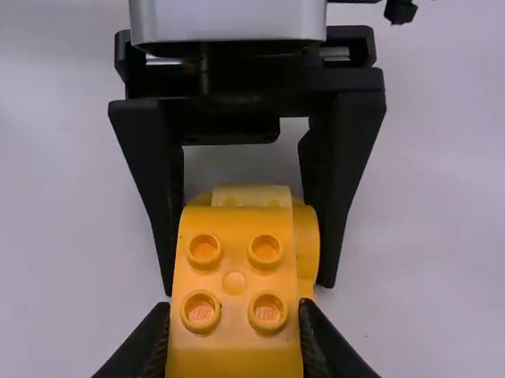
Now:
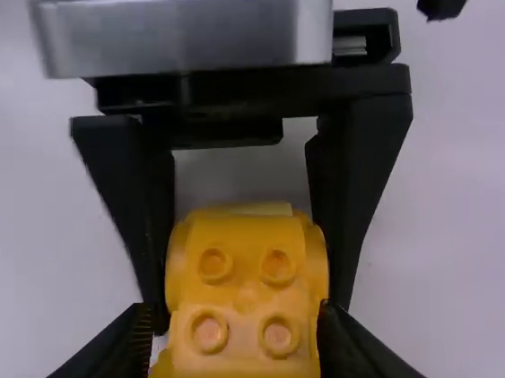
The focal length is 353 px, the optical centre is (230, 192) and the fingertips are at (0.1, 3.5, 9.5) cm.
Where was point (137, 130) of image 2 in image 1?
[166, 113]
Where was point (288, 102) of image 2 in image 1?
[286, 96]
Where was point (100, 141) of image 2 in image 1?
[135, 123]
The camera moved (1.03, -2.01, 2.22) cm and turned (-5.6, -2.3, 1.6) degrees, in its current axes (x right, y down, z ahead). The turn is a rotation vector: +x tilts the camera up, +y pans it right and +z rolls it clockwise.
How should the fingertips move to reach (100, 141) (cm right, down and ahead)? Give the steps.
Same point in image 1: (135, 123)
Lens distortion: small
With the camera's turn undone = (135, 123) rotated by (5.6, 2.3, -1.6) degrees = (146, 90)
Shift in y = 90 − 141 = -51 px
Pixels from centre = 90 − 192 = -102 px
Depth = (focal length × move down − pixels from centre × move ahead) / shift = (353 × (-2.01) − (-102) × 2.22) / (-51) = (-709.53 − (-226.44)) / (-51) = -483.09 / (-51) = 9.5 cm
Right of the camera = (x − centre x) × depth / focal length = (100 − 230) × 9.5 / 353 = -3.5 cm
Down from the camera = (y − centre y) × depth / focal length = (141 − 192) × 9.5 / 353 = -1.4 cm
Offset = (right, down, depth) − fingertips = (-3.5, -1.4, 9.5) − (0.1, 3.5, 9.5) = (-3.6, -4.9, 0.0) cm
Between the fingers? no
